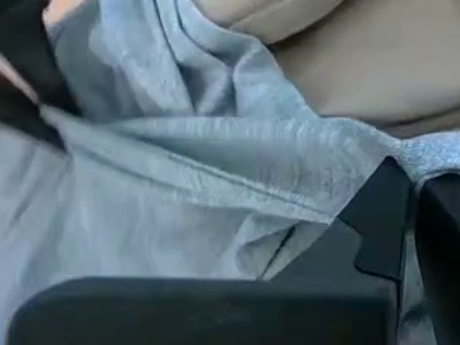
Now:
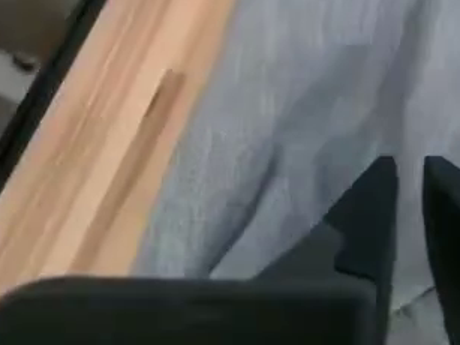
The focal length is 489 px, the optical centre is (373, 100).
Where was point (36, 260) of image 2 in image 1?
out of view
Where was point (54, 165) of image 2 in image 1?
out of view
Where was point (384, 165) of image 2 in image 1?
on the gripper
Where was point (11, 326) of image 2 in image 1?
on the gripper
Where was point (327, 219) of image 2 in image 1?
on the gripper
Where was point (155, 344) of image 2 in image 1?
on the gripper
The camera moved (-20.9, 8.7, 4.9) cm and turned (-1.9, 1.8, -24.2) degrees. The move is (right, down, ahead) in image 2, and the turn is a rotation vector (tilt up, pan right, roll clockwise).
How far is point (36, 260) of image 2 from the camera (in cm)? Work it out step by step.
Match in image 1: out of view, so can't triangulate
Depth by eye ≈ 20.4 cm
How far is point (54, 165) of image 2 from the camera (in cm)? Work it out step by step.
Match in image 1: out of view, so can't triangulate
Depth by eye ≈ 22.0 cm
